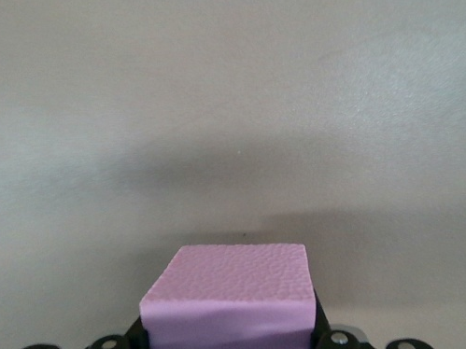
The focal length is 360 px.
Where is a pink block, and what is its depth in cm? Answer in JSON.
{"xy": [228, 312], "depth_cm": 11.4}
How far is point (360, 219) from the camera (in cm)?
22.5
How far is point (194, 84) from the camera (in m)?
0.225
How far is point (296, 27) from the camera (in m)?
0.214
